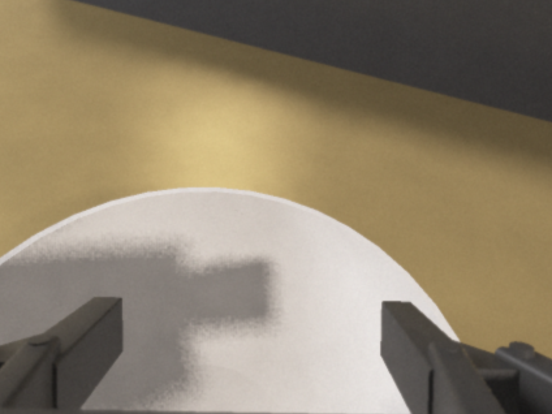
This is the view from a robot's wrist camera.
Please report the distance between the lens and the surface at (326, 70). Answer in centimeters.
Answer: 46.3 cm.
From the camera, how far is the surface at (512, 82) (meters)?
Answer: 0.538 m.
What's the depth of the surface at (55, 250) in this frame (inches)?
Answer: 7.6 in.
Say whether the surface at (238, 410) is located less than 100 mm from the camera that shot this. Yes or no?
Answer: No.
